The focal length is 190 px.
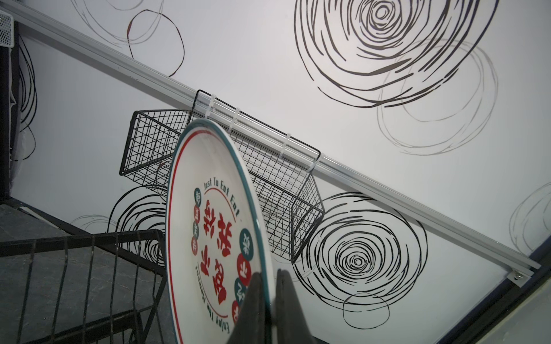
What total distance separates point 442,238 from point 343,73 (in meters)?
0.41

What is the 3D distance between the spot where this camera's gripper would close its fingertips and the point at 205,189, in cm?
8.9

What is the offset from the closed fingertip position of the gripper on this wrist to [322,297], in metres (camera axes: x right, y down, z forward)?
(0.140, 0.260, 0.415)

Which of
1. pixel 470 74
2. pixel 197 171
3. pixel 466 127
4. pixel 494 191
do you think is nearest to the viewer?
pixel 197 171

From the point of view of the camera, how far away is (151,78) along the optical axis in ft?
1.23

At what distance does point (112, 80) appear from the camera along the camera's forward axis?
0.42m

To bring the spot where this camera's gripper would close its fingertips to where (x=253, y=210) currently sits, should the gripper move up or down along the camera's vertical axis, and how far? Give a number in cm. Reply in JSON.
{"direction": "up", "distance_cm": 3.5}

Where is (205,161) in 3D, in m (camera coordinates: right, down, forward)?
(-0.049, -0.007, 0.148)

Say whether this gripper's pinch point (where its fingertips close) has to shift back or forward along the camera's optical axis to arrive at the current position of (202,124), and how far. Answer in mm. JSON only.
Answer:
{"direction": "forward", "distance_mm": 37}

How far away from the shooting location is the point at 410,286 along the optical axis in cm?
47.6

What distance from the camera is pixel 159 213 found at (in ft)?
1.62

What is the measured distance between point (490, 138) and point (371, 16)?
0.31 metres

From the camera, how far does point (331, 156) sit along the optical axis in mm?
403

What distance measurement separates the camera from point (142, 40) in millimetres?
384

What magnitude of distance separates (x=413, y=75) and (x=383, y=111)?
73 millimetres

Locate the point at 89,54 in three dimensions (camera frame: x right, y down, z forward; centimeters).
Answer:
(-35.2, -21.4, 37.6)

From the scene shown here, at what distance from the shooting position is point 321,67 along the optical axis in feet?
1.19

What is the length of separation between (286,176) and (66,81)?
1.723 ft

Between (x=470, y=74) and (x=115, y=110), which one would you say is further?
(x=115, y=110)

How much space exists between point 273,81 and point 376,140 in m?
0.23

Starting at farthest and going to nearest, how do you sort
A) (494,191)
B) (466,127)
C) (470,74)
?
(494,191)
(466,127)
(470,74)

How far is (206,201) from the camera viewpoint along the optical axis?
0.16 m

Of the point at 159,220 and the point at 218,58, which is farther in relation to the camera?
the point at 159,220

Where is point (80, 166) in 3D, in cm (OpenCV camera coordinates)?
(-46.9, -1.1, 47.7)

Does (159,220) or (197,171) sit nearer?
(197,171)

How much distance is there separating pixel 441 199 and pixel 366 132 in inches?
8.40

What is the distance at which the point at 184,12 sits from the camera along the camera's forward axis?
362mm
